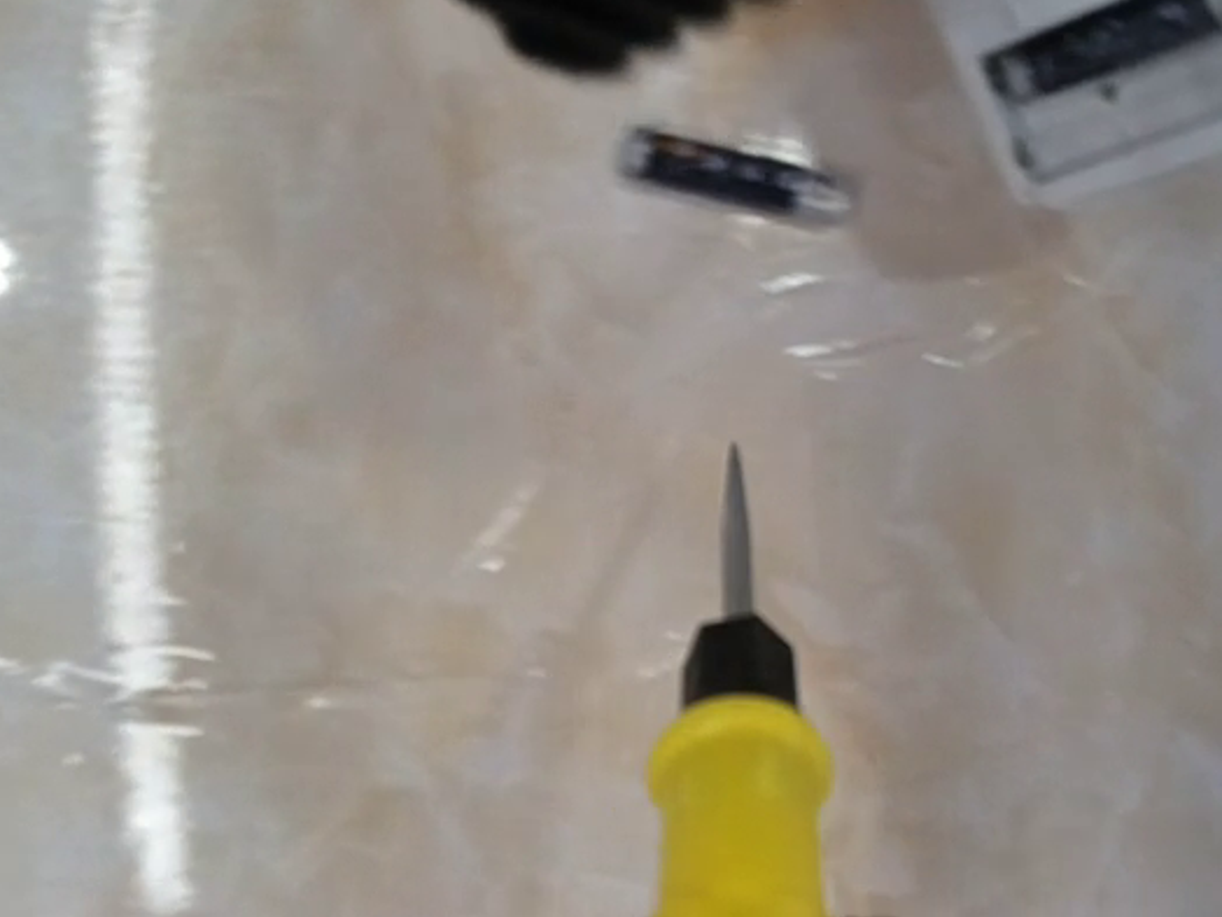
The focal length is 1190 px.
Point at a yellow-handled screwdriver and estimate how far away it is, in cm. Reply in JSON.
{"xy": [731, 757], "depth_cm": 10.9}
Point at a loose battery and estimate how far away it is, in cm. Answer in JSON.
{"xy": [735, 176], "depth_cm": 21.4}
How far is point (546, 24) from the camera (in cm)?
7.8
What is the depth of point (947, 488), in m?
0.228
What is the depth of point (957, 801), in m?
0.228
